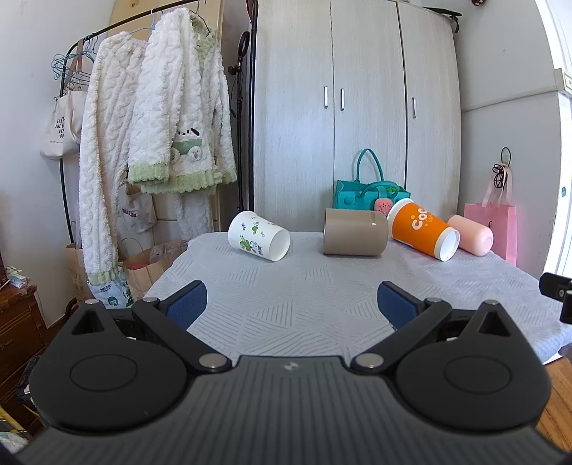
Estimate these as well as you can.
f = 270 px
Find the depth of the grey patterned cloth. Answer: 0.292 m
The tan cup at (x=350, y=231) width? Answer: 0.073 m
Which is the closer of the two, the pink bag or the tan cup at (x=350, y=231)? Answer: the tan cup
